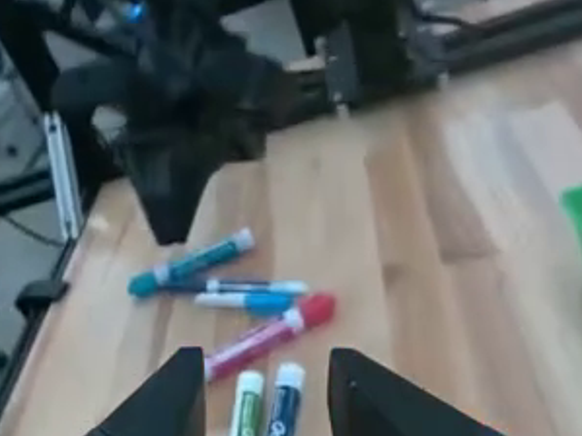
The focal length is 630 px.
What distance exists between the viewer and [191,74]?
0.403 metres

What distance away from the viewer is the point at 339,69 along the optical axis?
712 millimetres

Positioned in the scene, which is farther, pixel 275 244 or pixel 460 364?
pixel 275 244

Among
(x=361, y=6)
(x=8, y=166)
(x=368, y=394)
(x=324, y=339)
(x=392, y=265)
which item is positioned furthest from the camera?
(x=8, y=166)

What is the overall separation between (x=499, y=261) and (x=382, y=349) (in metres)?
0.107

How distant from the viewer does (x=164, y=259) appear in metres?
0.593

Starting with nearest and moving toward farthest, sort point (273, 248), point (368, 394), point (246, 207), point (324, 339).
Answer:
point (368, 394) → point (324, 339) → point (273, 248) → point (246, 207)

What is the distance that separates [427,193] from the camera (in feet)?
1.800

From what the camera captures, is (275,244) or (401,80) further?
(401,80)

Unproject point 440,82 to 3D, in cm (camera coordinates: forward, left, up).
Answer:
(69.4, -15.2, 14.0)

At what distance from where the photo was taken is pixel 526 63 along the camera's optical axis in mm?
672

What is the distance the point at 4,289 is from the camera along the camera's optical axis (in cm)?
154.0

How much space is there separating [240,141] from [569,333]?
24.8 cm

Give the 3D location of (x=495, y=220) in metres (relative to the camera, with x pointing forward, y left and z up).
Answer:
(0.497, -0.150, -0.003)

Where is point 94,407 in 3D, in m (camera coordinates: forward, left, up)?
(0.459, 0.151, -0.145)

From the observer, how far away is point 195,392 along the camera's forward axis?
0.084m

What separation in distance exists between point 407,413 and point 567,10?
720mm

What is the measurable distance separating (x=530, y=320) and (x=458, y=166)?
0.190 meters

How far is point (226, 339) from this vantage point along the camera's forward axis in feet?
1.564

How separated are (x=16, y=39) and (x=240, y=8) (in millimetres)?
556

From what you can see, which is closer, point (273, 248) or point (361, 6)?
point (273, 248)

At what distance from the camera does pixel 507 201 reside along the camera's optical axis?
51.1 centimetres

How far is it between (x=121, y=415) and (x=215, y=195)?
58.9 centimetres
